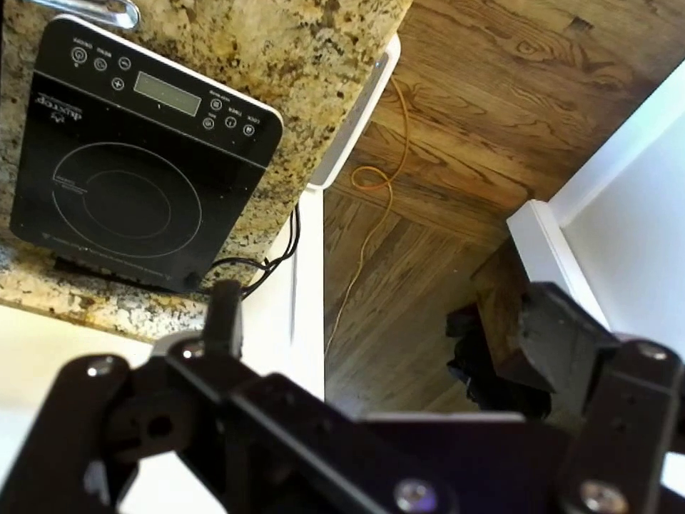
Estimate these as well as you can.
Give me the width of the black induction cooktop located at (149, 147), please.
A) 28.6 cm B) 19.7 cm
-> A)
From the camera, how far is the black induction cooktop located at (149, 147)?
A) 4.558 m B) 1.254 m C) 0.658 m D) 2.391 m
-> C)
